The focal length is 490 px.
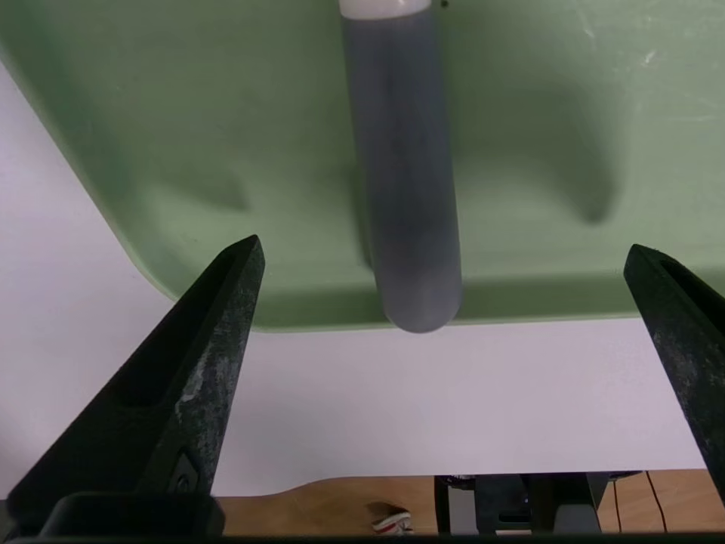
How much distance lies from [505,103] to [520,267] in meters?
0.052

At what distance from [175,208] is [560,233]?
0.108 metres

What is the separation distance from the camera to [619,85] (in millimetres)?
104

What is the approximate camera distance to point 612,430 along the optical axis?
0.208 meters

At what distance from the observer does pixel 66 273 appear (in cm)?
16.6

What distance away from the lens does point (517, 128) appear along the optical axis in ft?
0.373

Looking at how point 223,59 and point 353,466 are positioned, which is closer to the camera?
point 223,59

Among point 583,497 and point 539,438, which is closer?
point 539,438

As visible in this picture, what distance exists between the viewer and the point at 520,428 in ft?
0.693

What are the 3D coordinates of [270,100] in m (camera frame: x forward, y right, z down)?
(0.116, -0.021, -0.040)

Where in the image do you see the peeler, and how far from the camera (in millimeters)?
(402,174), 107 millimeters

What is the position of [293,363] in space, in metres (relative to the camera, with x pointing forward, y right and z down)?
(0.191, -0.026, 0.035)

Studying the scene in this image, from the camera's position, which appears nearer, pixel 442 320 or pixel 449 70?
pixel 449 70

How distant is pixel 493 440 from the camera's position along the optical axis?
220mm

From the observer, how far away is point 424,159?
0.104 meters

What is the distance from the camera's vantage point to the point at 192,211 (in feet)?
0.462

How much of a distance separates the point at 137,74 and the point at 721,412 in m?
0.139

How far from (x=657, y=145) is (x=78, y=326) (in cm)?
19.6
